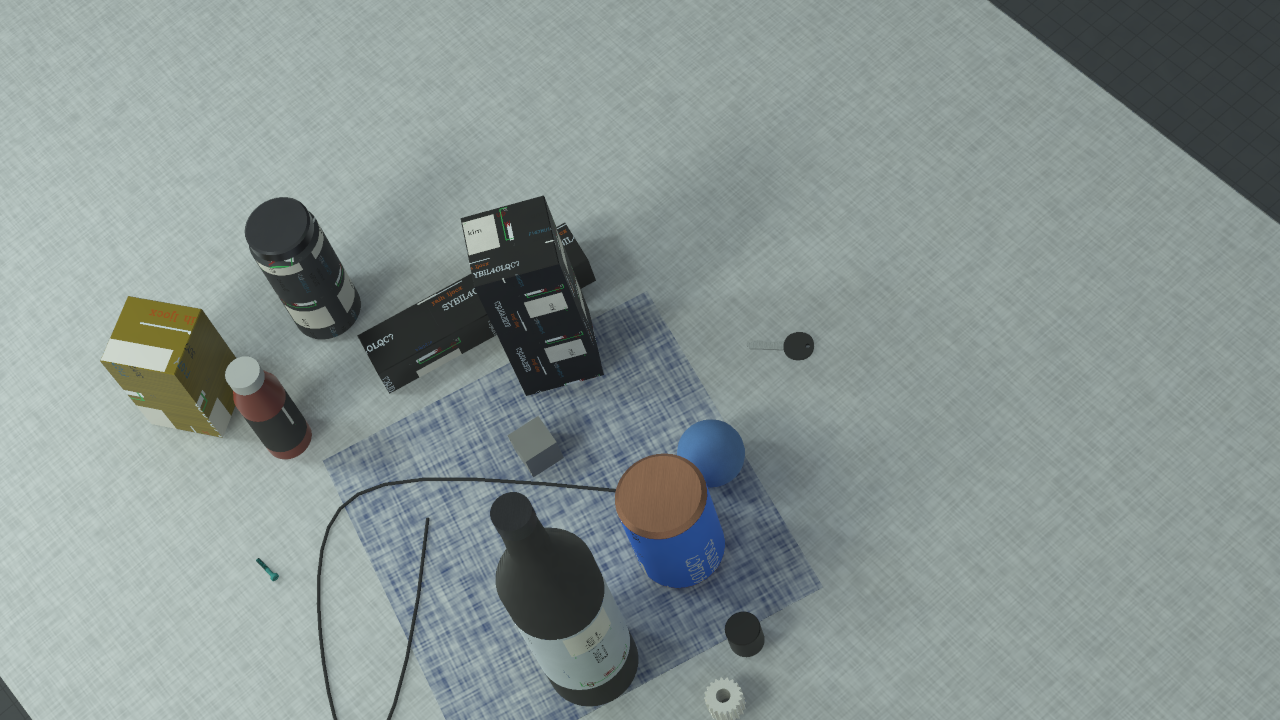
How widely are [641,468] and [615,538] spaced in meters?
0.118

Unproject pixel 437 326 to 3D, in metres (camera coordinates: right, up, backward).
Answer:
(-0.177, 0.029, -1.941)

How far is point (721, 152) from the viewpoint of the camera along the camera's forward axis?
79.59 inches

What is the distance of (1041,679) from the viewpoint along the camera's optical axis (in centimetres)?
173.8

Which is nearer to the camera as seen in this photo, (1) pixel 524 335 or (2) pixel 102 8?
(1) pixel 524 335

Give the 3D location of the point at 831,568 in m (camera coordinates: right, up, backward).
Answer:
(0.156, -0.170, -1.812)

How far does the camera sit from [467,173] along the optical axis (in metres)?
2.059

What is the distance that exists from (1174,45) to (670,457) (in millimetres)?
1591

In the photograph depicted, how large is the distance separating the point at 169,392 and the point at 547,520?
0.344m

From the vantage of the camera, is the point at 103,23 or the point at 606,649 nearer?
the point at 606,649

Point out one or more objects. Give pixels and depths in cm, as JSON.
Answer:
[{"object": "can", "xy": [670, 520], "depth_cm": 173.5}, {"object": "box", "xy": [532, 295], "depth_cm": 179.7}]

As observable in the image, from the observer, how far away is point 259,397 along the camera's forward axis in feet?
6.106

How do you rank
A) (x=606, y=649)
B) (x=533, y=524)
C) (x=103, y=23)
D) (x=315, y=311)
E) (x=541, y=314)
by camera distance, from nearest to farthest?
(x=533, y=524) < (x=606, y=649) < (x=541, y=314) < (x=315, y=311) < (x=103, y=23)

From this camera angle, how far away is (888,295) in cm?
192.2

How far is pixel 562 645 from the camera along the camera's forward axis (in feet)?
5.483

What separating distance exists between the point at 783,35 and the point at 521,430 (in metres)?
0.470

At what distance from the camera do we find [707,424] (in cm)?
183.3

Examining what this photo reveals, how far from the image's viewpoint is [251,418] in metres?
1.880
